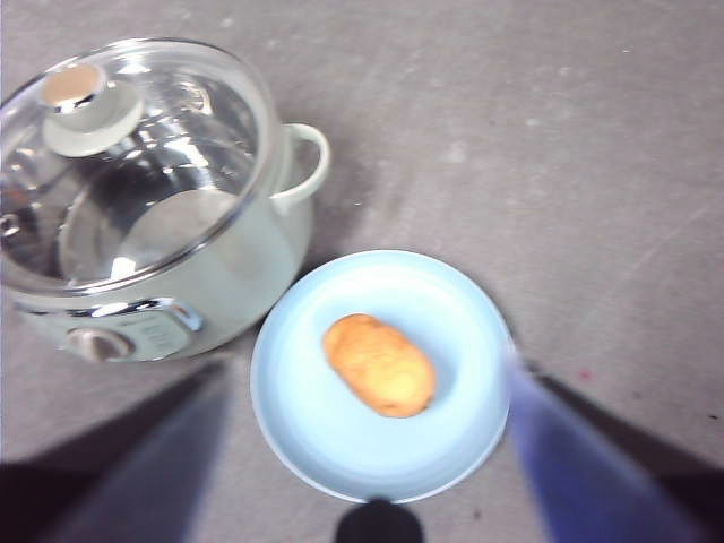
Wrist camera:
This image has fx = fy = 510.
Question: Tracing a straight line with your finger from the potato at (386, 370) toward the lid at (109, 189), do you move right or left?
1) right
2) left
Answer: 2) left

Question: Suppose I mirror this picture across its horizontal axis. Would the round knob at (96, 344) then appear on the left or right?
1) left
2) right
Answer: 1) left

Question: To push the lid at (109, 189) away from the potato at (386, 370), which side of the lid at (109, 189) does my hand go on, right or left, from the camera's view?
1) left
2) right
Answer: 2) right

